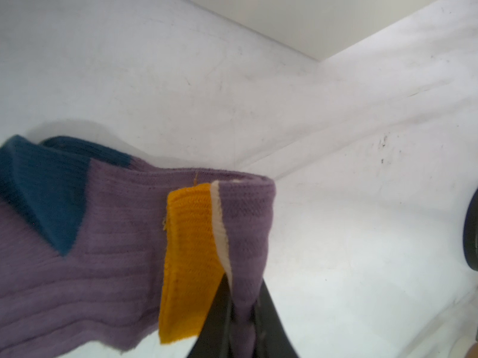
Q: how far left right up down to get on the cloth at (63, 203)
(Unit: centimeters) A rough figure will do.
A: left 8 / up 4
Q: Camera-to-cloth at (63, 203) range (centimeters)? A rough figure will do. Number only.
A: 9
